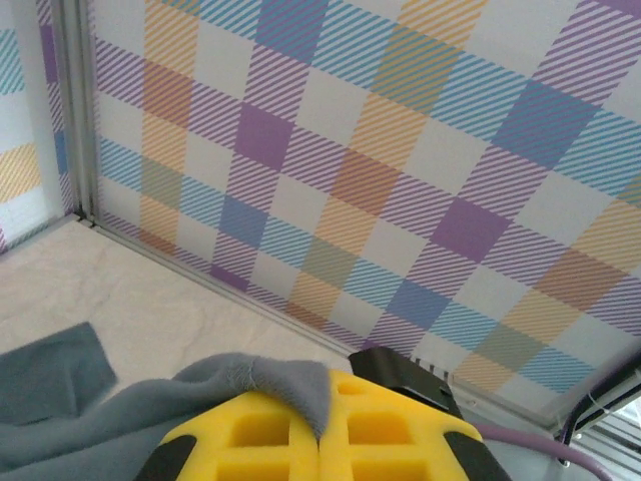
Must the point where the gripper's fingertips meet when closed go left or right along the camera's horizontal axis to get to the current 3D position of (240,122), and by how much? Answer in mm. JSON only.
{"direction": "left", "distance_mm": 117}

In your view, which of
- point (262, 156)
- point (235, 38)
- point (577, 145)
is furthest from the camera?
point (262, 156)

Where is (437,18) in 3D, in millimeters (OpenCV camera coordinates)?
(145, -264, 460)

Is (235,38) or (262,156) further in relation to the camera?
(262,156)

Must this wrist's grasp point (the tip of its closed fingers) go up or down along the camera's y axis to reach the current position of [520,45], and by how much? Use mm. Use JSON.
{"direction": "up", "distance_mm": 261}

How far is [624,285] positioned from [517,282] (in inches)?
5.45

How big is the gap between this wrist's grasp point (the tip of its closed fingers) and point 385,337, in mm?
695

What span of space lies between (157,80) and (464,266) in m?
0.57

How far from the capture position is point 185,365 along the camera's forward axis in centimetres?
61.1

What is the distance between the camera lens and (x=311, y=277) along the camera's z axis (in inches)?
29.06

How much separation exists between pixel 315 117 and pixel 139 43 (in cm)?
30.1

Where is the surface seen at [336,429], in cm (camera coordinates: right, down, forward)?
(0.3, 3.1, 6.4)

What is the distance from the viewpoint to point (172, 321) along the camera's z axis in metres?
0.66

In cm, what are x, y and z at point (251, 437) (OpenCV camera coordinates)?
(-1.2, 3.6, 7.2)

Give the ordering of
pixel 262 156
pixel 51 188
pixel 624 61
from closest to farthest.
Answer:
1. pixel 624 61
2. pixel 262 156
3. pixel 51 188

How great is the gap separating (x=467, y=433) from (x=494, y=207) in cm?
55.3

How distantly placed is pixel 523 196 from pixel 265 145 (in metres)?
0.39

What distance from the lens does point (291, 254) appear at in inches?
28.57

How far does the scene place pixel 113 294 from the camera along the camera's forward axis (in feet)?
2.19

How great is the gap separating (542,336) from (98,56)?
2.823 ft

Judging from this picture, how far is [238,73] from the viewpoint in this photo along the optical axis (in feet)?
1.89

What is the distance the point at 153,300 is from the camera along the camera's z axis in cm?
68.3

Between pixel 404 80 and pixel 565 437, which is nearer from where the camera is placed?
pixel 404 80

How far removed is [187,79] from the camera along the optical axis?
1.996 ft

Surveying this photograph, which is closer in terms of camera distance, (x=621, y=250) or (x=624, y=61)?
(x=624, y=61)

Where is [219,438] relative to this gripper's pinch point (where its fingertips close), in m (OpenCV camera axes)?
(-0.016, -0.004, -0.031)

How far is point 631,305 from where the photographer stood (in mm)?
570
